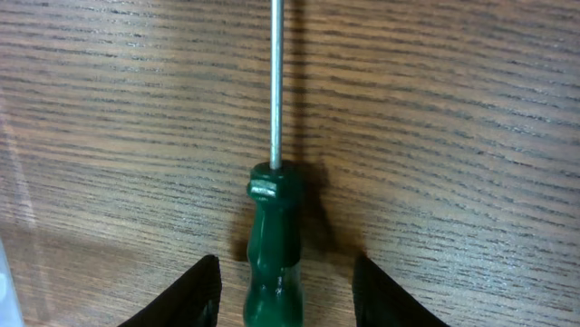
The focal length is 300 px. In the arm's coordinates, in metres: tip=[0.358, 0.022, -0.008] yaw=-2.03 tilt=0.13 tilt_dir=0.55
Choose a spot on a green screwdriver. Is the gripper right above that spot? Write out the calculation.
Green screwdriver: pixel (275, 300)
Going straight down, the gripper lands at: (286, 270)
Gap right in the image ≈ -0.002 m
Gap up in the image ≈ -0.003 m
Image right, in the arm's axes = (cos(yaw), sin(yaw)) = (cos(-2.03), sin(-2.03)) = (-0.443, -0.896)
Image up, in the arm's axes = (-sin(yaw), cos(yaw)) = (0.896, -0.443)
Move = gap right × image right + gap up × image up = -0.002 × (-0.443, -0.896) + (-0.003) × (0.896, -0.443) = (-0.002, 0.003) m
Target = tip + move = (0.358, 0.022) + (-0.002, 0.003) = (0.356, 0.025) m
Distance to move = √((-0.002)² + 0.003²) = 0.004 m
Lined up (within 0.02 m)? 0.004 < 0.02, so yes
